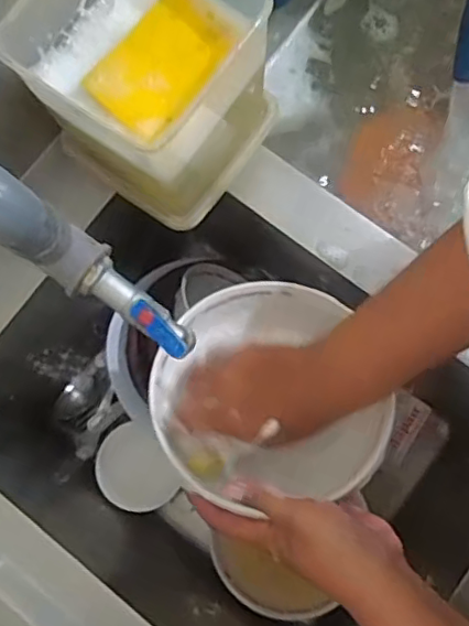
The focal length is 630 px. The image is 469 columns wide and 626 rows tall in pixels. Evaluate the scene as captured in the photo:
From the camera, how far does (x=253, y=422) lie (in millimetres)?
415

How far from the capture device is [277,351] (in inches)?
16.47

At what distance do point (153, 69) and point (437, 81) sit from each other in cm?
35.6

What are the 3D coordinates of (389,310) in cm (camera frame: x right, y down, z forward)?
(10.0, -0.3, 40.0)

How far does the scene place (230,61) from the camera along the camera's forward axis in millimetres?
406

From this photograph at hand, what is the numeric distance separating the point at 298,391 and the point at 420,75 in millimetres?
421

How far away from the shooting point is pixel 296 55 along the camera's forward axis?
0.654 metres

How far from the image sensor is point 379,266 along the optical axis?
513mm

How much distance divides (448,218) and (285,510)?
1.201 ft

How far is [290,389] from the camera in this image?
412 millimetres

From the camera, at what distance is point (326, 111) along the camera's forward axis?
2.120ft

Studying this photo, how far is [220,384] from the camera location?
42.0 cm

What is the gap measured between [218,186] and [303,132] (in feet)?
0.528

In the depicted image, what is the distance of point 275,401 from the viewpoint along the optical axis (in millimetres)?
412

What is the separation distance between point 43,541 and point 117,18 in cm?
40.1

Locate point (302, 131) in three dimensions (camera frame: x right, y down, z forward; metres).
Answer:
(0.072, -0.190, 0.642)

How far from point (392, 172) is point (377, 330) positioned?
0.282m

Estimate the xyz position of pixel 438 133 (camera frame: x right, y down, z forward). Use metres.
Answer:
(0.213, -0.187, 0.637)
